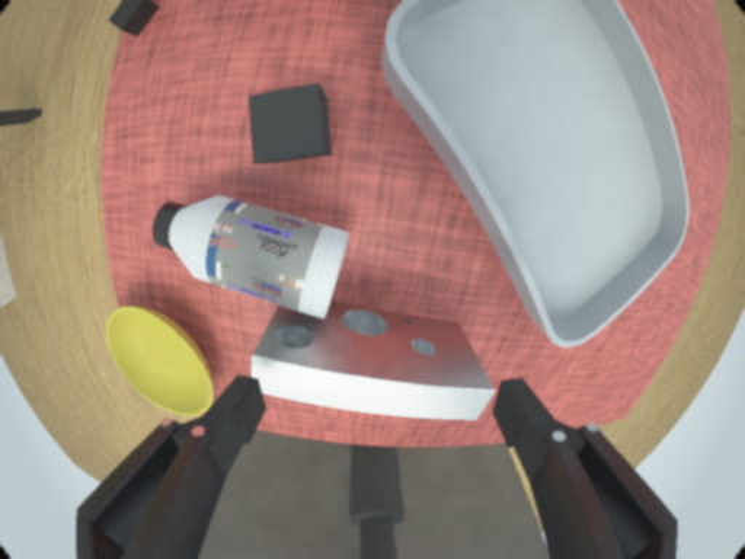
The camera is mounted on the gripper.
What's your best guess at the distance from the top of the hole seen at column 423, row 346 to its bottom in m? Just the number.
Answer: 0.007
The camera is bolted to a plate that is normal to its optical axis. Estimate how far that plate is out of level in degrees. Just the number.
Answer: 23
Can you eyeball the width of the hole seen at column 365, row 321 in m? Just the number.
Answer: 0.030
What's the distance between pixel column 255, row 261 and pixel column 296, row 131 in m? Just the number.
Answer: 0.067
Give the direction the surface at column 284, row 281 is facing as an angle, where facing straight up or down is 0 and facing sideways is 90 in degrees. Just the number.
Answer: 1
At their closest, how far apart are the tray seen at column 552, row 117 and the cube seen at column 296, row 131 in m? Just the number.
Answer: 0.036
